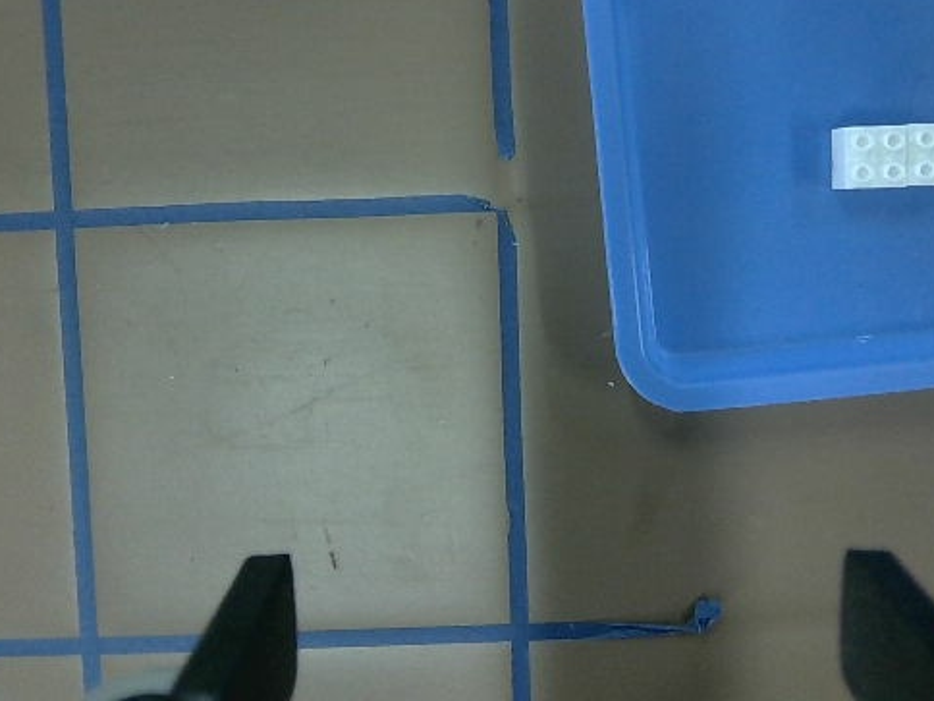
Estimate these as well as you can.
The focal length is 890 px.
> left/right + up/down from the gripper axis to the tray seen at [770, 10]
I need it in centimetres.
12.8 cm right, 14.4 cm up
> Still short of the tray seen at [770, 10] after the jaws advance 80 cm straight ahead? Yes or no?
no
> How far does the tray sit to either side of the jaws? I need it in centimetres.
12.8 cm right
